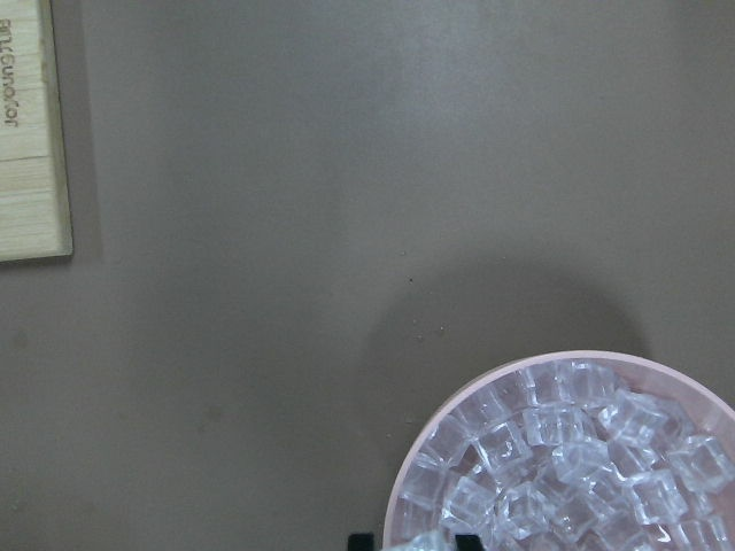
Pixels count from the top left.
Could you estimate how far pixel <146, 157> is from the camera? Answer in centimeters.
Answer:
36.3 centimeters
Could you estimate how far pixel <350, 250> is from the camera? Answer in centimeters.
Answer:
35.9 centimeters
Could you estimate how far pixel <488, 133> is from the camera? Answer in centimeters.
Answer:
35.5 centimeters
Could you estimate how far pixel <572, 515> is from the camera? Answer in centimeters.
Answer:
31.0 centimeters
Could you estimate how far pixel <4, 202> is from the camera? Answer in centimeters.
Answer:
34.9 centimeters
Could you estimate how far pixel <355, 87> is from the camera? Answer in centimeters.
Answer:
35.7 centimeters
